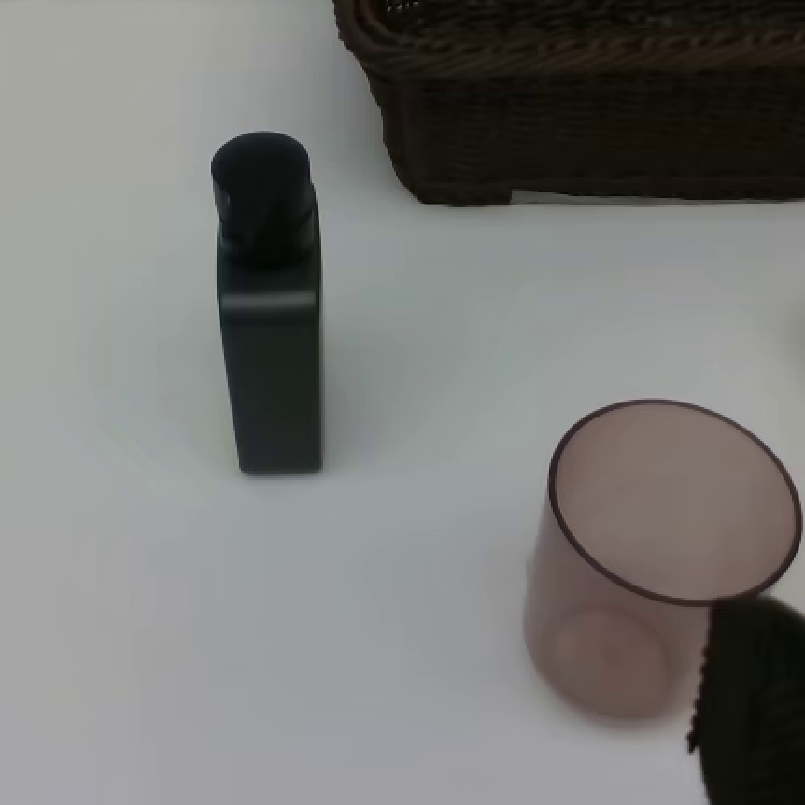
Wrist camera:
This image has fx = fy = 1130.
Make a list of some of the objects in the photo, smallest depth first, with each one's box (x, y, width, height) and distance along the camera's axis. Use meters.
1. black bottle: [211, 133, 112, 341]; 0.348 m
2. pink translucent cup: [525, 400, 276, 319]; 0.356 m

